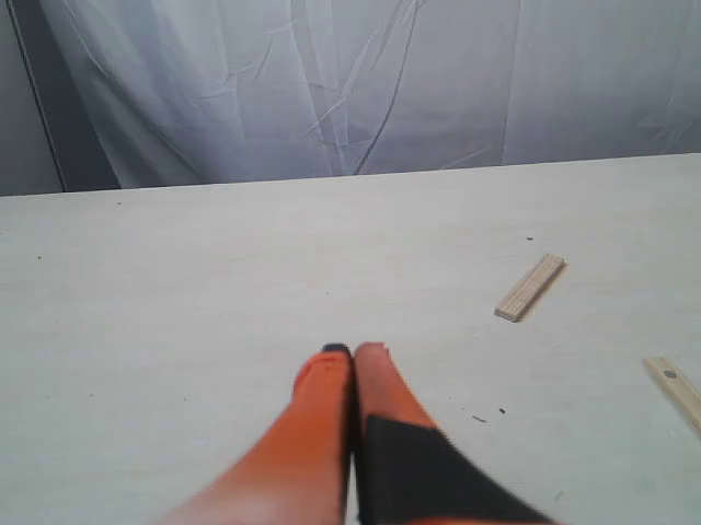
[request] Depth of pixel (117, 106) from the viewer?
[reply] Around 34.0 in.
[request] Find a slanted stick. Give the pixel, then the depth in inches. Not visible? Then just say missing.
[reply] (531, 287), 18.9 in
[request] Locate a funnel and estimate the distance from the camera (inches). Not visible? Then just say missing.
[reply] missing
[request] What's the spatial distance between pixel (685, 90) and pixel (218, 362)?
[reply] Around 32.0 in.
